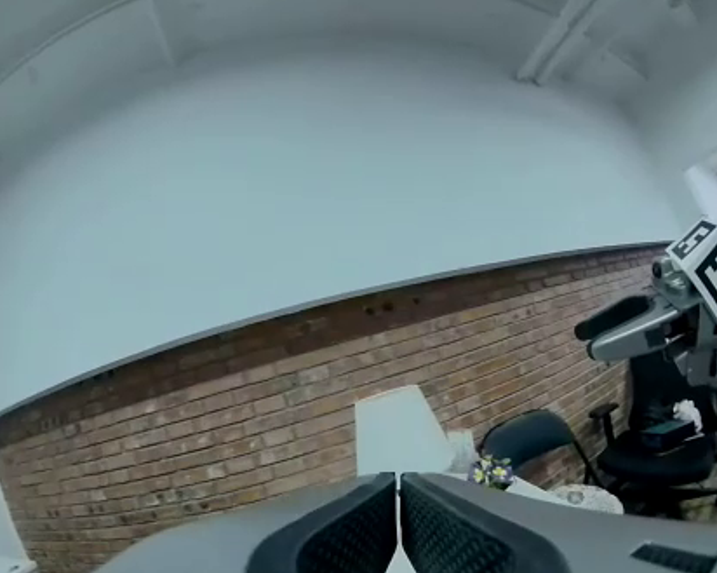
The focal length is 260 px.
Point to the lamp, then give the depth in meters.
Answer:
[402, 427], 0.458 meters

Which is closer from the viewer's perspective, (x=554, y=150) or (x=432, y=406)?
(x=432, y=406)

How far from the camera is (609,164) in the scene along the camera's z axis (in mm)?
1393

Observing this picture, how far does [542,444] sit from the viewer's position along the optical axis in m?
0.76

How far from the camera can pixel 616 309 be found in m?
0.24

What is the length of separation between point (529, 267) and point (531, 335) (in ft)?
1.15

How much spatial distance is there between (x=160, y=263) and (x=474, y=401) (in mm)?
1271

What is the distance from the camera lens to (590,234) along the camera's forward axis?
1132mm

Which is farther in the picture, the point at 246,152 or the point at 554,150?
the point at 554,150

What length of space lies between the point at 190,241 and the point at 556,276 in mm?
1633

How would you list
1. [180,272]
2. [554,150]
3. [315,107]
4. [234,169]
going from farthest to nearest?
[554,150], [315,107], [234,169], [180,272]

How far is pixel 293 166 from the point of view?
0.99 m

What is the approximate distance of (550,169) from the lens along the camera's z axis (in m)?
1.21

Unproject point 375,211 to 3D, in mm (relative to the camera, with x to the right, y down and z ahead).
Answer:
(57, -275, 972)

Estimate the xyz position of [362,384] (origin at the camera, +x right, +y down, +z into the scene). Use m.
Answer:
(0.012, 0.350, 0.902)

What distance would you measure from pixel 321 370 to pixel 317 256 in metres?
0.39

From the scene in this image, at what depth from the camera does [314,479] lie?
2.508 feet

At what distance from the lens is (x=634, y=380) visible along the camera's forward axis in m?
0.98
